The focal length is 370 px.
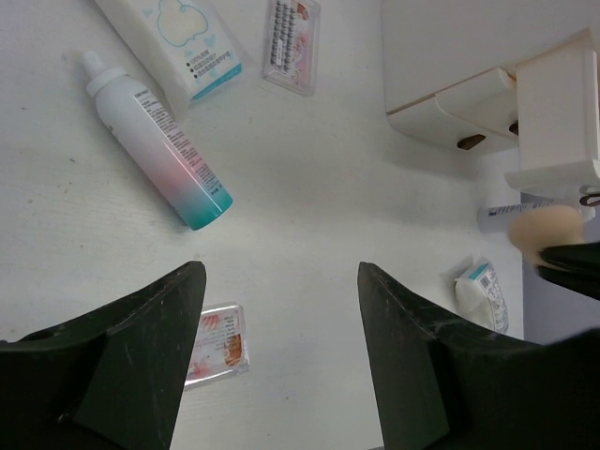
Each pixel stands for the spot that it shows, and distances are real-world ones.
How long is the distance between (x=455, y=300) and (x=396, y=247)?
0.156m

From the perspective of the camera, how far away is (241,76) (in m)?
0.379

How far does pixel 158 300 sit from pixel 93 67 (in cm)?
25.4

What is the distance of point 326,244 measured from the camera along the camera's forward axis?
42.6 centimetres

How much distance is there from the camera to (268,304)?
1.229 ft

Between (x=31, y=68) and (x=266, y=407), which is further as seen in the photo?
(x=266, y=407)

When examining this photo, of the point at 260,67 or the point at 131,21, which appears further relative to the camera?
the point at 260,67

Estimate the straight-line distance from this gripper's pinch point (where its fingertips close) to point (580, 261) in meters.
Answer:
0.168

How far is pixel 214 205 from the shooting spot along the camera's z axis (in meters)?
0.304

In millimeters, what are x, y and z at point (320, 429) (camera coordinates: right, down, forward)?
(30, 219, 399)

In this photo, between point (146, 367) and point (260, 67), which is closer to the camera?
point (146, 367)

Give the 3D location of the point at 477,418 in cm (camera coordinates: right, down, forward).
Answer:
(2.9, 3.0, 5.7)

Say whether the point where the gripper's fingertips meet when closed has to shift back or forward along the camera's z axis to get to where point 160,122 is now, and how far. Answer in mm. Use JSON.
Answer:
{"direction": "forward", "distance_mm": 136}

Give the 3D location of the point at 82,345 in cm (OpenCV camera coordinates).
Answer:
(-3.9, 2.2, 6.8)

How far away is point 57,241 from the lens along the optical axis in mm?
275

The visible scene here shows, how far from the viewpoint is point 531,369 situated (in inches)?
1.74

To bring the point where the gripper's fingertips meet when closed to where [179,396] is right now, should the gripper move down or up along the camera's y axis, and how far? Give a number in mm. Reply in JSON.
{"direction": "down", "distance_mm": 39}

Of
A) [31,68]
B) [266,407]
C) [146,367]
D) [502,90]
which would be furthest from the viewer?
[502,90]

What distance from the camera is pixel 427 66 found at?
45.4 cm

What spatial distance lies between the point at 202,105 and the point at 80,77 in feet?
0.336

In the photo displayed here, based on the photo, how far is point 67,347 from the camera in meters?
0.064

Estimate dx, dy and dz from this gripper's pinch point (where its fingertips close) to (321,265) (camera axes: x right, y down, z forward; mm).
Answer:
(37, 25, 269)

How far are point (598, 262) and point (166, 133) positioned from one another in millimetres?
292

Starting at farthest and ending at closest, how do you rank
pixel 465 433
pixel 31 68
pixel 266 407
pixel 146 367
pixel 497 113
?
pixel 497 113, pixel 266 407, pixel 31 68, pixel 146 367, pixel 465 433

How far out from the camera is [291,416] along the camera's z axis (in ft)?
1.244

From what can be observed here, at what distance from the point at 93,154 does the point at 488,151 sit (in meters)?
0.590

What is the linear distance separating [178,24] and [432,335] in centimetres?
31.8
